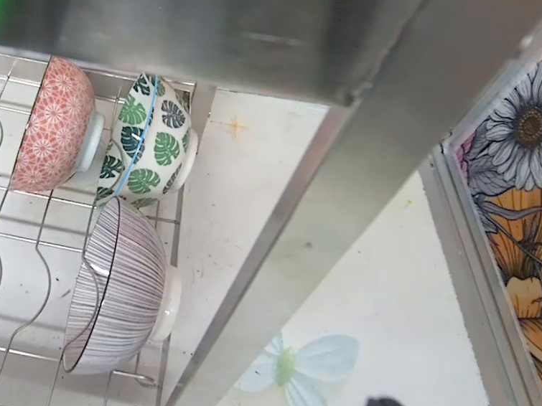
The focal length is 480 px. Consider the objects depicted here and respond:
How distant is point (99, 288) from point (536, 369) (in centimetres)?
44.8

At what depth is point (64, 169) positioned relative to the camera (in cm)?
34.9

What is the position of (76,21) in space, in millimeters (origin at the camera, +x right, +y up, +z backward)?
(-34, 30, -76)

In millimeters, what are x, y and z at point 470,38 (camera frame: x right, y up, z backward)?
(31, 26, -89)

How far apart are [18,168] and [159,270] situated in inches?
5.24

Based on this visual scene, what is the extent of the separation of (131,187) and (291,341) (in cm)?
18.8

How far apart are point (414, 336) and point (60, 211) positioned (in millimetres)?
328

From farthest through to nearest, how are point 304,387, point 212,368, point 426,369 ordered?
point 426,369
point 304,387
point 212,368

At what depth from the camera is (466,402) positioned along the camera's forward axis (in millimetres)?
465

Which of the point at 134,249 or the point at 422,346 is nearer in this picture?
the point at 134,249

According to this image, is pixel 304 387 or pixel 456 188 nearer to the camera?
pixel 304 387

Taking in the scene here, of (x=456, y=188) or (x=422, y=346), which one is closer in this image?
(x=422, y=346)

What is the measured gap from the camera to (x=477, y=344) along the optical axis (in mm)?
502

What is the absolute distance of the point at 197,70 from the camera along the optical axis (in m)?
0.087

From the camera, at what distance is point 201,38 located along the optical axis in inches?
3.23

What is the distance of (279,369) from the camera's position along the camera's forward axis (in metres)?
0.421

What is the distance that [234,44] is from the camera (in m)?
0.084

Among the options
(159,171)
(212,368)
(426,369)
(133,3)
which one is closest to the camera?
(133,3)

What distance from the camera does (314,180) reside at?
11.7cm

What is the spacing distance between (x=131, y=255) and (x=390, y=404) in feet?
0.686

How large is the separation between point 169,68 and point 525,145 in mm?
578

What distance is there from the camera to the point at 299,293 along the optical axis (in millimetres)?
160

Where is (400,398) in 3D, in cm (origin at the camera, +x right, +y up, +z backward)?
(9.3, -14.3, -44.6)
